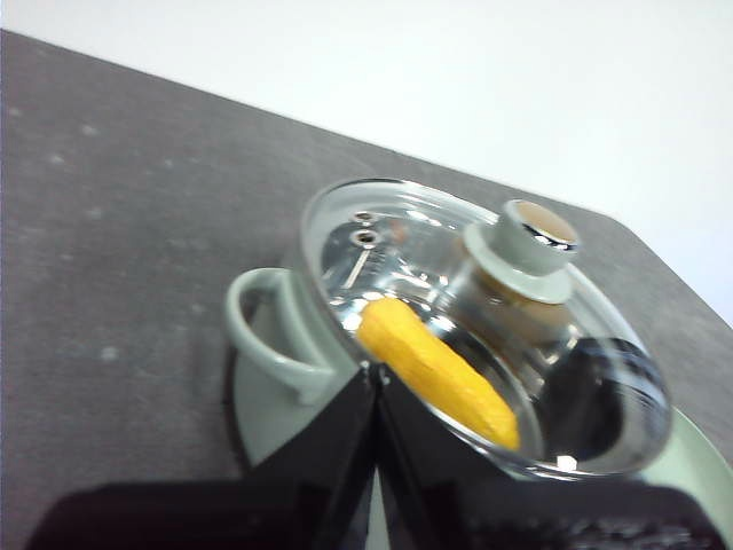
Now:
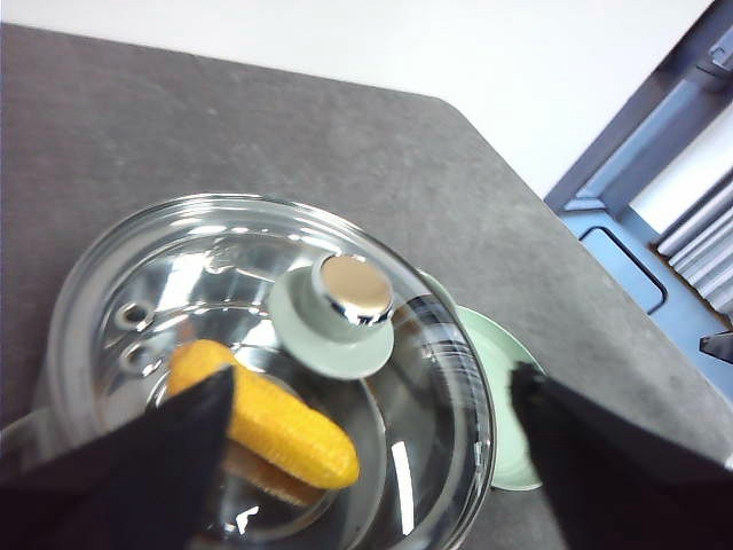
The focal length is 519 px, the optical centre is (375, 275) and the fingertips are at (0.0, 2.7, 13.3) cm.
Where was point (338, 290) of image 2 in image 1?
[532, 221]
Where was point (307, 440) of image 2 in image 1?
[471, 392]
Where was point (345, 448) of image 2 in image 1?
[504, 412]
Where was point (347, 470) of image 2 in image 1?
[507, 434]
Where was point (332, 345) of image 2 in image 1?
[516, 271]
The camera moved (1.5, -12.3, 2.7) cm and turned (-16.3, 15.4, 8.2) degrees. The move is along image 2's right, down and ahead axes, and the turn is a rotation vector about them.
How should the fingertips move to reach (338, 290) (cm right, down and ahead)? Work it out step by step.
Same point in image 1: (532, 221)
Lens distortion: small
Without the rotation = (532, 221) rotated by (16.3, -15.4, -8.2) degrees = (373, 55)
Shift in y = 55 - 290 = -235 px
Pixels from centre = 55 - 275 = -220 px
Depth = (focal length * move down - pixels from centre * move ahead) / shift = (519 * (-12.3) - (-220) * 2.7) / (-235) = (-6383.7 - (-594)) / (-235) = -5789.7 / (-235) = 24.6 cm
Right of the camera = (x - centre x) * depth / focal length = (338 - 375) * 24.6 / 519 = -1.8 cm
Down from the camera = (y - centre y) * depth / focal length = (290 - 275) * 24.6 / 519 = 0.7 cm
Offset = (right, down, depth) - fingertips = (-1.8, 0.7, 24.6) - (0.0, 2.7, 13.3) = (-1.8, -2.0, 11.3) cm
Between the fingers? no
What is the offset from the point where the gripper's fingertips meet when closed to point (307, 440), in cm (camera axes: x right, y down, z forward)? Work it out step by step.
Same point in image 1: (471, 392)
Lens distortion: small
Without the rotation = (471, 392) rotated by (16.3, -15.4, -8.2) degrees = (334, 237)
Shift in y = 237 - 440 = -203 px
Pixels from centre = 237 - 275 = -38 px
Depth = (focal length * move down - pixels from centre * move ahead) / shift = (519 * (-12.3) - (-38) * 2.7) / (-203) = (-6383.7 - (-102.6)) / (-203) = -6281.1 / (-203) = 30.9 cm
Right of the camera = (x - centre x) * depth / focal length = (307 - 375) * 30.9 / 519 = -4.0 cm
Down from the camera = (y - centre y) * depth / focal length = (440 - 275) * 30.9 / 519 = 9.8 cm
Offset = (right, down, depth) - fingertips = (-4.0, 9.8, 30.9) - (0.0, 2.7, 13.3) = (-4.0, 7.1, 17.6) cm
Between the fingers? no
